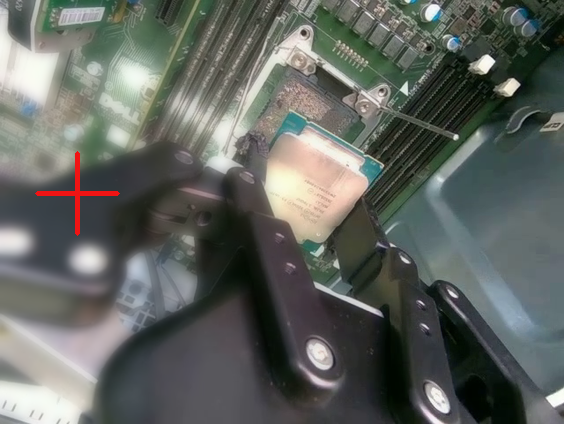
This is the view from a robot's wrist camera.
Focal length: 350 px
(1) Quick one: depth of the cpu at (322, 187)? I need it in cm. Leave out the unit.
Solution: 14.7
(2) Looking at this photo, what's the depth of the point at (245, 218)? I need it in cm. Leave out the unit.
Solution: 9.3
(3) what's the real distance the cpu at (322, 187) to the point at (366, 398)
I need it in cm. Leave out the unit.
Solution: 9.1
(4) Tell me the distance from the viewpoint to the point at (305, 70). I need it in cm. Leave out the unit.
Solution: 19.8
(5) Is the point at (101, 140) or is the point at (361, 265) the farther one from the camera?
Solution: point at (101, 140)
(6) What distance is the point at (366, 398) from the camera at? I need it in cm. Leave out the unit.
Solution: 6.9
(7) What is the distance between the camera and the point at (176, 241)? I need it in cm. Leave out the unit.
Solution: 26.8
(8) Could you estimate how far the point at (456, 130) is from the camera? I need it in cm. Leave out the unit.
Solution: 21.2
